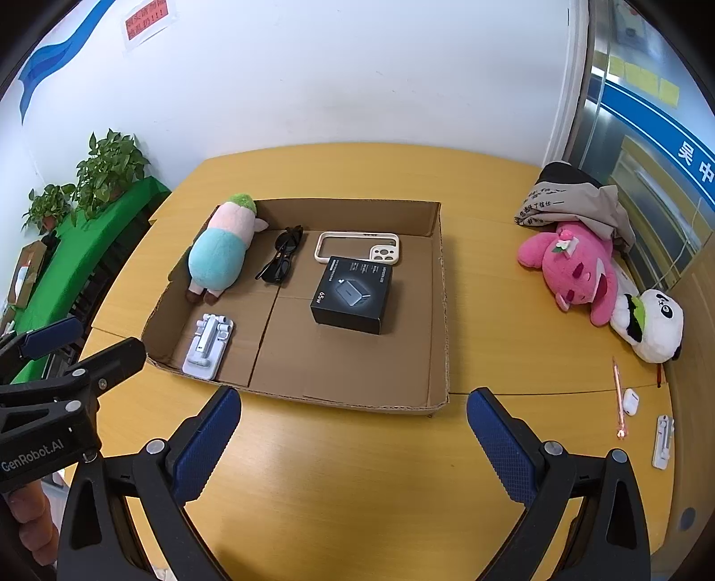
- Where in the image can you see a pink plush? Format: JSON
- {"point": [577, 267]}
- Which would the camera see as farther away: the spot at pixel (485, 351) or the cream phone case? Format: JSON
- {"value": "cream phone case"}
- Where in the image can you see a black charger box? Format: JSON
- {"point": [353, 294]}
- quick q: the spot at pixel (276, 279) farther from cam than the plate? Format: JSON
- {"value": null}
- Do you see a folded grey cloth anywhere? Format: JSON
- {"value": true}
